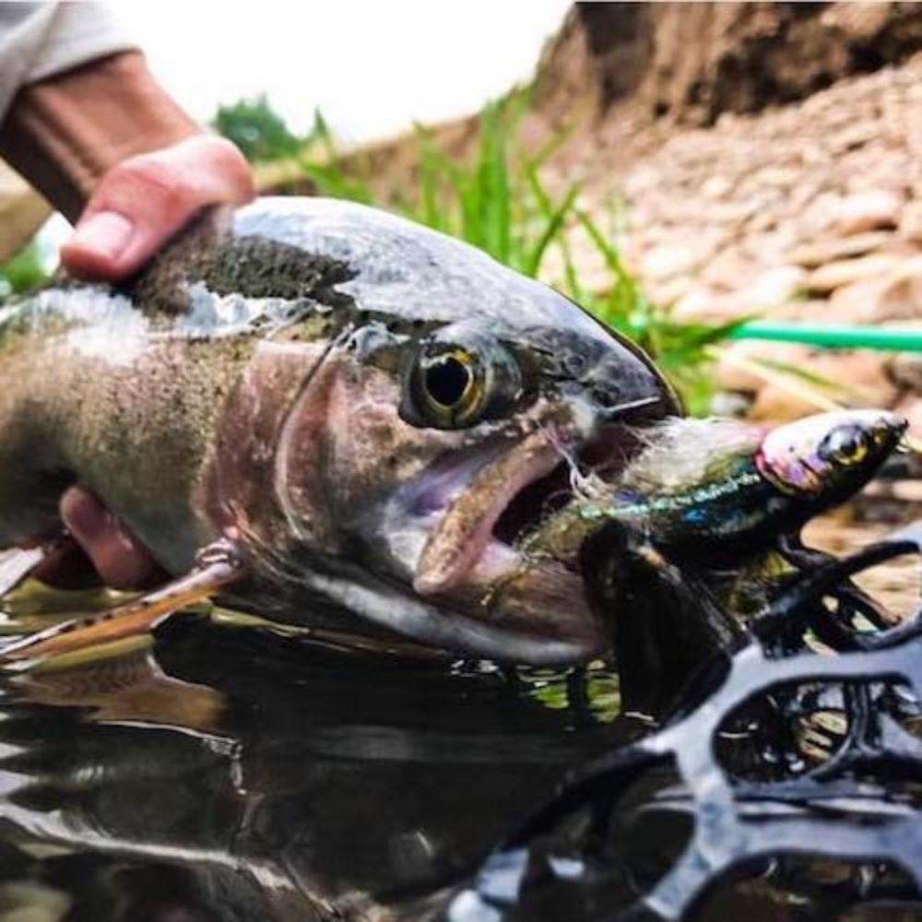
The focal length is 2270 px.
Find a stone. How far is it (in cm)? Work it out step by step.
Location: (838, 248)
Opposite edges: (789, 259), (892, 235)
Size in the image = √((892 − 789)² + (259 − 235)²) = 106 px
Real size ≈ 11.0 cm
Distance = focal length × real size ÷ size in the image = 2270 × 11.0 ÷ 106 = 235.6 cm
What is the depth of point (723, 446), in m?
0.648
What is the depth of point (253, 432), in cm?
74.9
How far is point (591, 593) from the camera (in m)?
0.659
